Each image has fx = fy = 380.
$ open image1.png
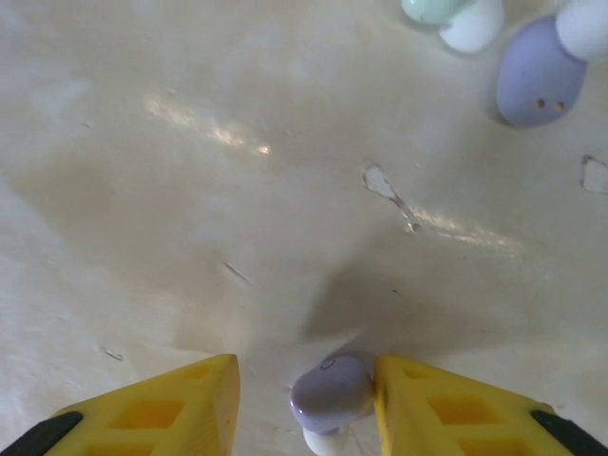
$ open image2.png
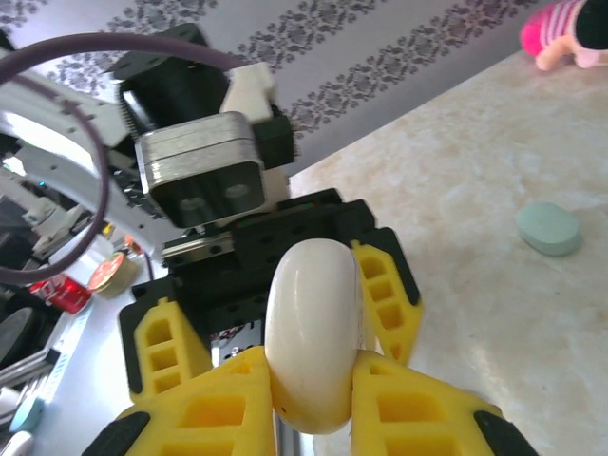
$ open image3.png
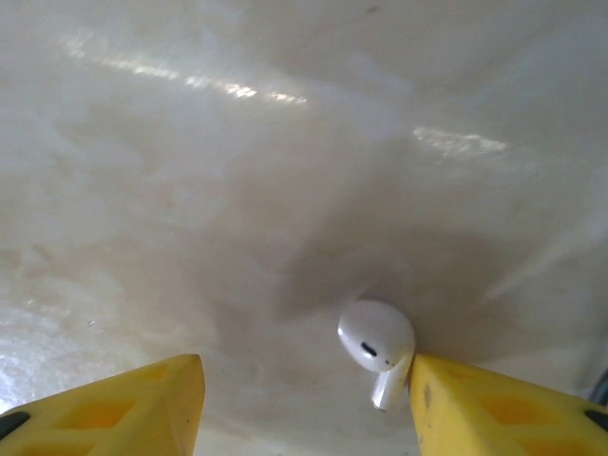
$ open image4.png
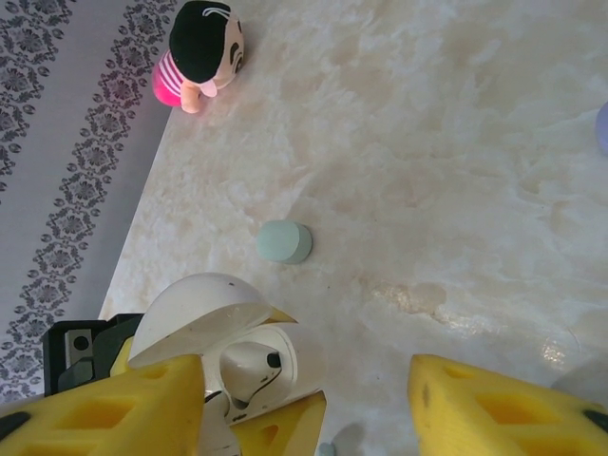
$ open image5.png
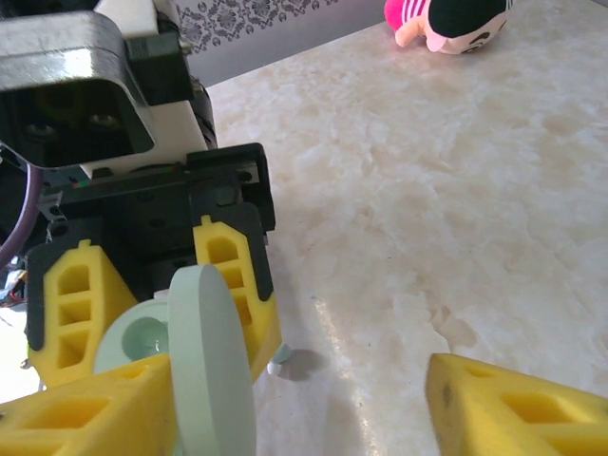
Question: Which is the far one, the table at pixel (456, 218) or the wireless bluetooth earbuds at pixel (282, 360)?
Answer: table

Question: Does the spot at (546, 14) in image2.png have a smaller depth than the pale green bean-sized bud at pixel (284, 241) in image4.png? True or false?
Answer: false

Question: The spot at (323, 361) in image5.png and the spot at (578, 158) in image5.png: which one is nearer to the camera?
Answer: spot at (323, 361) in image5.png

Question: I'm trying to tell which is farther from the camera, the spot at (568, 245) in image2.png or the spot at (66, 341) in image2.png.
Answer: spot at (66, 341) in image2.png

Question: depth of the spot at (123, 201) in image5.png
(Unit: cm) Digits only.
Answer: 14.9

